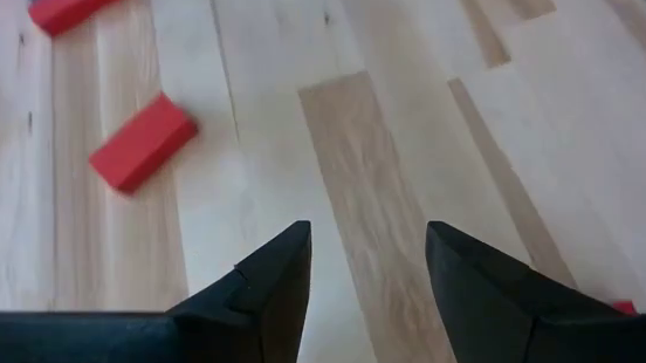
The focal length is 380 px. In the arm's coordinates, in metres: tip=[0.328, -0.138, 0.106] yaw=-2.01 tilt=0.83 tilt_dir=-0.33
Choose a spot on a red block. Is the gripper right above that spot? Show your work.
Red block: at (68, 4)
Where the gripper would land: (378, 297)
Error right in the picture ≈ -0.212 m
Error up in the picture ≈ 0.203 m
Picture right, in the arm's axes = (cos(yaw), sin(yaw)) = (cos(-2.01), sin(-2.01)) = (-0.425, -0.905)
Picture up, in the arm's axes = (-sin(yaw), cos(yaw)) = (0.905, -0.425)
Move = error right × picture right + error up × picture up = -0.212 × (-0.425, -0.905) + 0.203 × (0.905, -0.425) = (0.274, 0.106) m
New position = tip + move = (0.328, -0.138) + (0.274, 0.106) = (0.602, -0.032) m
Distance to move = √(0.274² + 0.106²) = 0.294 m
Lined up (within 0.02 m)? 0.294 ≥ 0.02, so no
